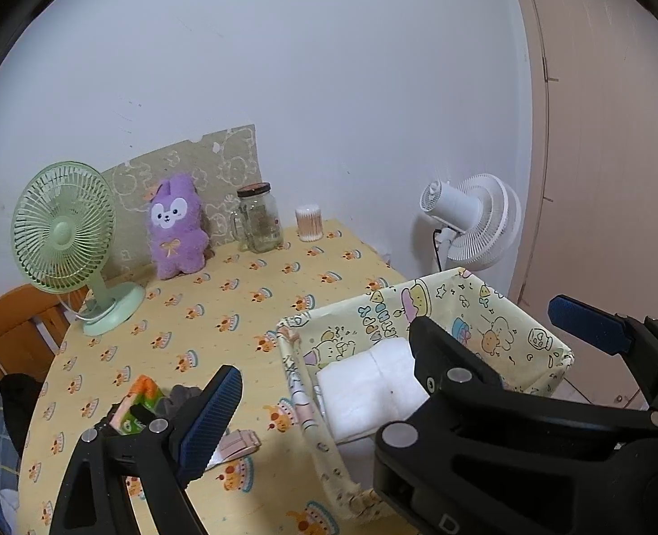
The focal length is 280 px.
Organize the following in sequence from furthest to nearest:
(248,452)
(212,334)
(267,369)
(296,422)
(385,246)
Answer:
(385,246) → (212,334) → (267,369) → (296,422) → (248,452)

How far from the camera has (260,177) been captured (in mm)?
641

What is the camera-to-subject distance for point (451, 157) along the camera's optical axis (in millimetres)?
795

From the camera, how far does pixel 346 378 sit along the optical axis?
0.691ft

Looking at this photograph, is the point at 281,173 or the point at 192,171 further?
the point at 281,173

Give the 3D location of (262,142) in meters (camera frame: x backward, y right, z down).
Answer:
(-0.604, -0.160, -0.301)

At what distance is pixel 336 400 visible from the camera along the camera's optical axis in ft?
0.66

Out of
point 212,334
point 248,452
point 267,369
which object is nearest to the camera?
point 248,452

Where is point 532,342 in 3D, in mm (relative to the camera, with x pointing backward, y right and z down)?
(-177, 167, 58)

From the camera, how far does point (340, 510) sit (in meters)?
0.09

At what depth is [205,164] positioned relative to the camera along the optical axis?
1.898ft

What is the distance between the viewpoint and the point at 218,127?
0.55 meters

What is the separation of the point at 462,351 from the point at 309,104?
26.82 inches

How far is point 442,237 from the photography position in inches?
28.03

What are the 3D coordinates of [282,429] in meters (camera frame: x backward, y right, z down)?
(-0.230, -0.047, 0.153)

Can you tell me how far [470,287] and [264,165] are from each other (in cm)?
55.3

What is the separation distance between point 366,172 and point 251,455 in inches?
27.57

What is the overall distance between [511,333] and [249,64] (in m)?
0.71

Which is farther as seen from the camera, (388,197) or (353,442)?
(388,197)

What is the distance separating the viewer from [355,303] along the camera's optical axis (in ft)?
0.76

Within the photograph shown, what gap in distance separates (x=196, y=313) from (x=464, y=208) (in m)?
0.66

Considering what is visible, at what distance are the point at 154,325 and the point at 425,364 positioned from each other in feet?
1.51

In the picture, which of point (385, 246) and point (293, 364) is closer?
point (293, 364)
